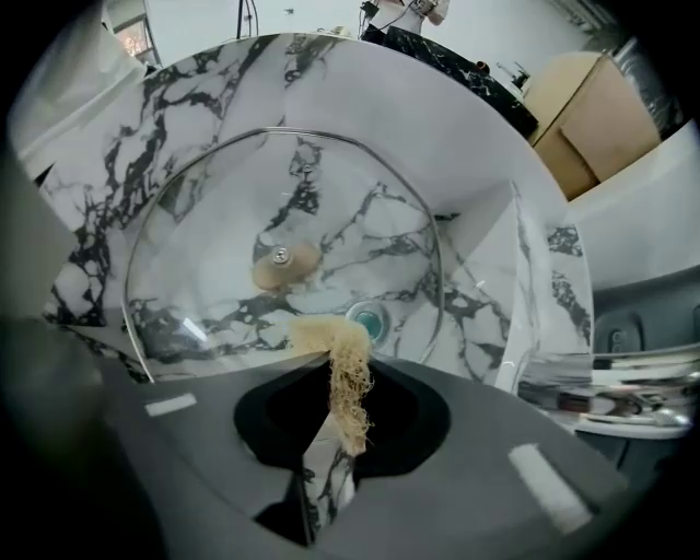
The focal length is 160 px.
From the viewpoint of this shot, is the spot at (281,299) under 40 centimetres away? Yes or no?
Yes.
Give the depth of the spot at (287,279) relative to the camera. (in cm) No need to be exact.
Approx. 17 centimetres.
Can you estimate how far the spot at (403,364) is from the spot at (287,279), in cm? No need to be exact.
Approx. 13 centimetres.
